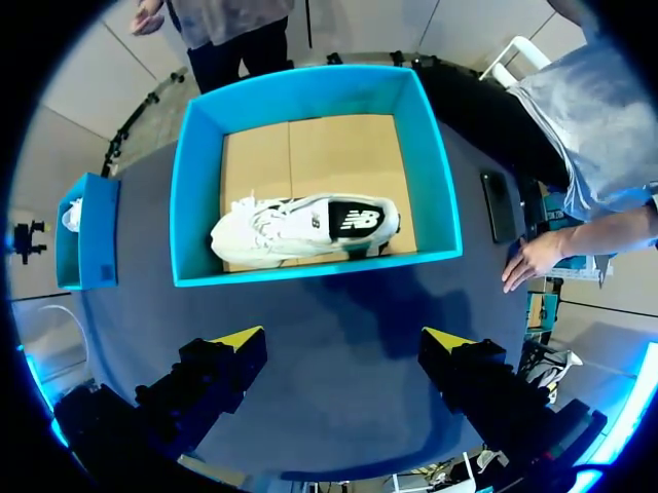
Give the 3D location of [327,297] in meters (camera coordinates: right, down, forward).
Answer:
(-0.028, 0.077, 0.367)

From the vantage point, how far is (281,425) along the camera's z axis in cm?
35.7

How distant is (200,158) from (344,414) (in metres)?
0.56

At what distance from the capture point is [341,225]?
0.25 meters

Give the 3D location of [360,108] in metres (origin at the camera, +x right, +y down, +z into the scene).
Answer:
(0.033, -0.279, 0.351)

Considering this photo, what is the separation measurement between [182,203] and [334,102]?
0.31 m

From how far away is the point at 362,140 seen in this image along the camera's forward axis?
371 millimetres

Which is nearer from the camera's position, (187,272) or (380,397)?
(187,272)

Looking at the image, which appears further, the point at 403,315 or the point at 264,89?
the point at 403,315

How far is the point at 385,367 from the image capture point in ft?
1.21

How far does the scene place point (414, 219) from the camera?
36.1 cm

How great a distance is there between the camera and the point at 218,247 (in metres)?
0.30

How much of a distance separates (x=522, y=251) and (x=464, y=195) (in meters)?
0.17

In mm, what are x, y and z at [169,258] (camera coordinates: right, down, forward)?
(-374, 12, 354)

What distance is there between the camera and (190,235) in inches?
10.24

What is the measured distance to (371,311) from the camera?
370mm

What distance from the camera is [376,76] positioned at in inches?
10.14

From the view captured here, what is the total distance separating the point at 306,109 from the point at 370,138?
13.4 centimetres

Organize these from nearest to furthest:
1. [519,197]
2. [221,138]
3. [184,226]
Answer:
1. [184,226]
2. [221,138]
3. [519,197]

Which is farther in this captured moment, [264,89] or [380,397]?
[380,397]

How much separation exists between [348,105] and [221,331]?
0.50 m

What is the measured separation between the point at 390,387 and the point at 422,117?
0.49 metres

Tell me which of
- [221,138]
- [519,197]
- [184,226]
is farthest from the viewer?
[519,197]
